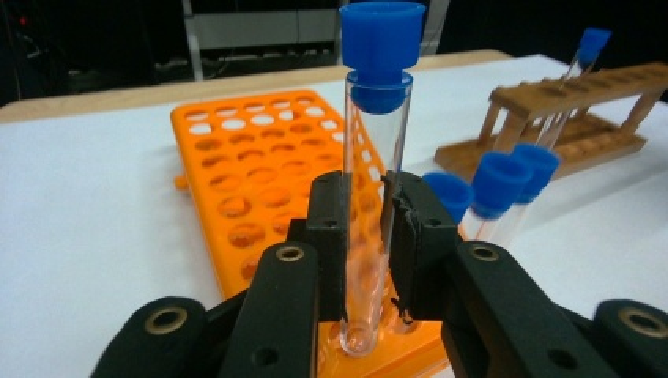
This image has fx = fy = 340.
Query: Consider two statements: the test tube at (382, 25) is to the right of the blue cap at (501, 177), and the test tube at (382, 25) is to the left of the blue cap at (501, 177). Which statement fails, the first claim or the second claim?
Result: The first claim.
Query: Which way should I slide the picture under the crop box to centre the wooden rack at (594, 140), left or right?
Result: Left.
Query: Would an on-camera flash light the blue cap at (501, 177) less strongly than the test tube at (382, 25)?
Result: Yes.
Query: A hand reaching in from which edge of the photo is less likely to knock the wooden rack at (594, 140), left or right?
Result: Left.
